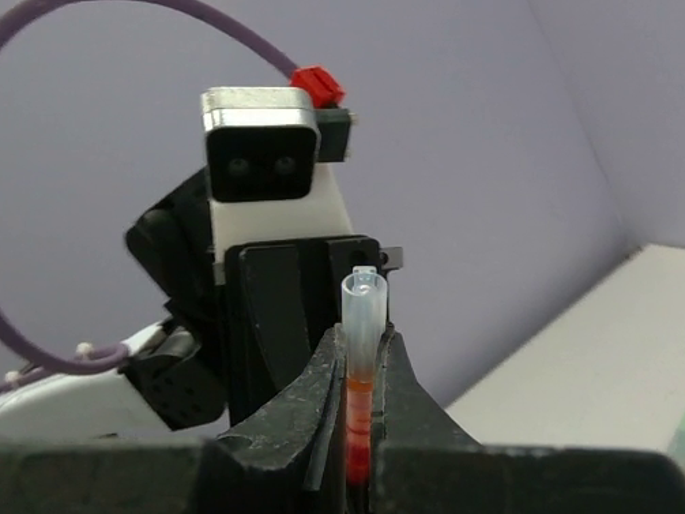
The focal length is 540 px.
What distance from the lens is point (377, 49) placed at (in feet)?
2.520

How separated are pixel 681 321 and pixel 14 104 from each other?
0.890m

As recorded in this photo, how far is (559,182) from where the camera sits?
886mm

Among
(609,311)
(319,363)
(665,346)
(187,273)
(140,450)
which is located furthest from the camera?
(609,311)

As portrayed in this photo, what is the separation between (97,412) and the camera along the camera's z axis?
376mm

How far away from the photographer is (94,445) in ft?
0.116

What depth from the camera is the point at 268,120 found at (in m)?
0.194

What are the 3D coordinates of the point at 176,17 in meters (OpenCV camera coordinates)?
(-0.205, -0.297, 0.690)

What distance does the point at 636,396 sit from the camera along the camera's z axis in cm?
63.5

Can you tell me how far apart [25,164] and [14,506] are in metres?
0.742

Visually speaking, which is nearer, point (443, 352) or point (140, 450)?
point (140, 450)

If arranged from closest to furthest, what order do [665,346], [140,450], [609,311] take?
[140,450]
[665,346]
[609,311]

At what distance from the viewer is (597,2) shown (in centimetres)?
71.5

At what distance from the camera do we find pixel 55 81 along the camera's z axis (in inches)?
26.24

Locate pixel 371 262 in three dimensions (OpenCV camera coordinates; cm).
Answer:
(1.1, 0.2, 20.8)

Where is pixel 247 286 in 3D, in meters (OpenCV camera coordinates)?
(-0.034, 0.011, 0.197)

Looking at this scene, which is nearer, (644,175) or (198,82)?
(198,82)

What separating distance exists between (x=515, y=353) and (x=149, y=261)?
0.695 meters

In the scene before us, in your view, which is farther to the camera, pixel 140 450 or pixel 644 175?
pixel 644 175

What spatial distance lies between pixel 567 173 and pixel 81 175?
0.732m

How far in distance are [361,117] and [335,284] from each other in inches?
24.03

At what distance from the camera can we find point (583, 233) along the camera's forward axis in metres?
0.916

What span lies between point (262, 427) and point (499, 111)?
83.6 cm
